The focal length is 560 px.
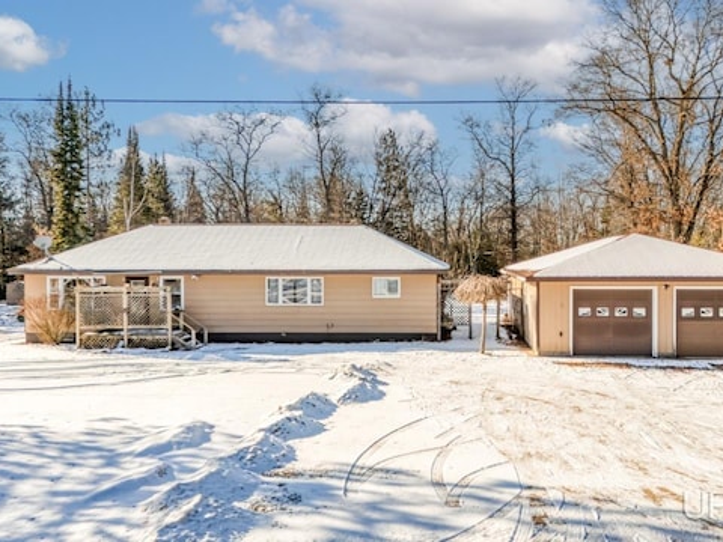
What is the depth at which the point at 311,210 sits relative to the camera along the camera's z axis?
36.3m

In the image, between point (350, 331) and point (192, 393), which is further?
point (350, 331)

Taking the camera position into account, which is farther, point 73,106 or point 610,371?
point 73,106

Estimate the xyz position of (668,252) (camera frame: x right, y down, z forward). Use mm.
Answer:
(7795, -481, 13572)

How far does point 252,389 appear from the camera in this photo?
32.1ft

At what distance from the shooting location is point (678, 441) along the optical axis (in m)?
6.73

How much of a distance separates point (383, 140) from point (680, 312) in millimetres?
23694

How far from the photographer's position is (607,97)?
20507mm

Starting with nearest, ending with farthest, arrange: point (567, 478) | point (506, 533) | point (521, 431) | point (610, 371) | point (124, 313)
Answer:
1. point (506, 533)
2. point (567, 478)
3. point (521, 431)
4. point (610, 371)
5. point (124, 313)

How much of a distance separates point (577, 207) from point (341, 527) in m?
34.2

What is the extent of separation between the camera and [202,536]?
4.42 m

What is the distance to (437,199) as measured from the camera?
34.3 meters

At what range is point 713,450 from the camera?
6.37 m

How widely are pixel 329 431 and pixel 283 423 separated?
1.93 ft

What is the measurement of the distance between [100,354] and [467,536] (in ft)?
39.6

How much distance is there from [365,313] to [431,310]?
1847 millimetres

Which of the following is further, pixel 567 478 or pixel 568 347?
pixel 568 347

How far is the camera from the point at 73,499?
16.9 ft

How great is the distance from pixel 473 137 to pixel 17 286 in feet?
78.8

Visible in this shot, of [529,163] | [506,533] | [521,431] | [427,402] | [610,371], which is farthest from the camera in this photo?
[529,163]

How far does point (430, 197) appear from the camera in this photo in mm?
34412

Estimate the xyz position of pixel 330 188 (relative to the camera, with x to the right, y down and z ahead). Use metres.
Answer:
(-1.75, -4.82, 33.03)

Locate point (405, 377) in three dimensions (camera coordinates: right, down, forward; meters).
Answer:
(0.88, 2.07, 10.84)
